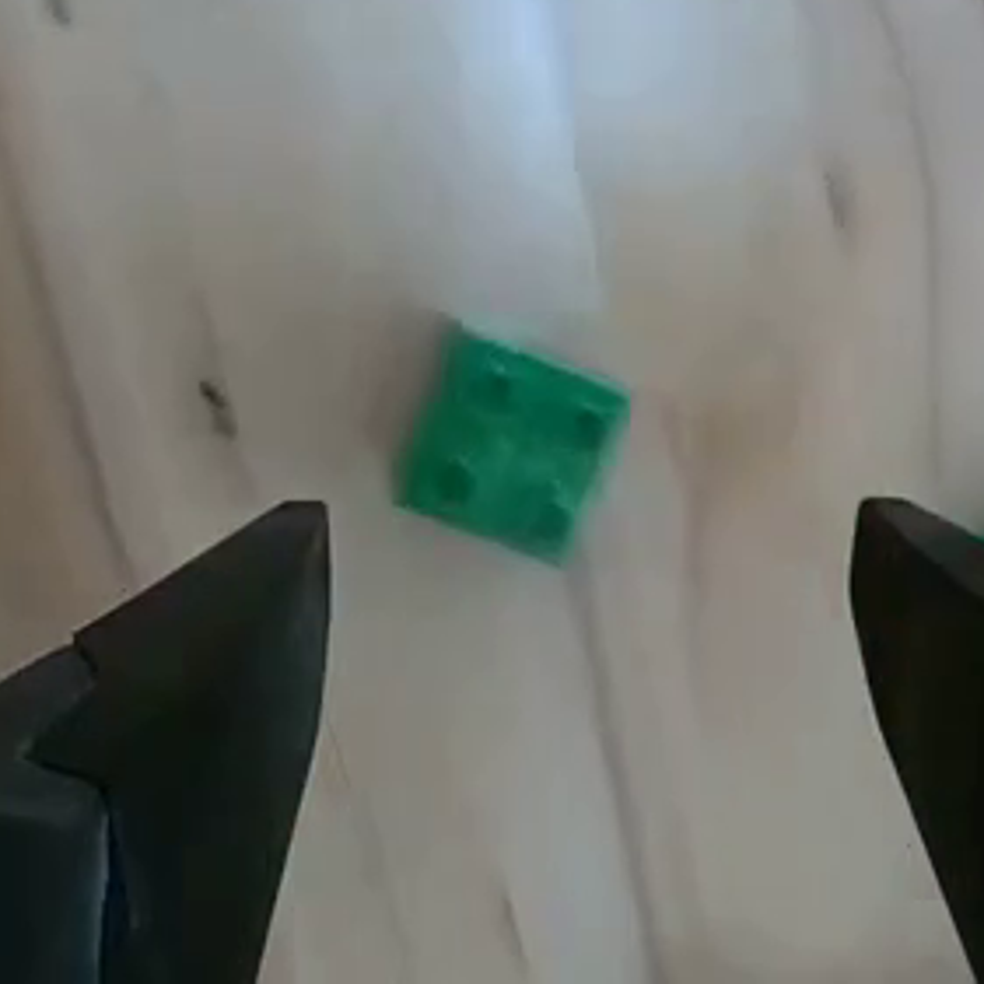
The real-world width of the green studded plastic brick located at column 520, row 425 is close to 0.031 meters.
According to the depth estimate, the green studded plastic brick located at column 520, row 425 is 0.189 meters from the camera.
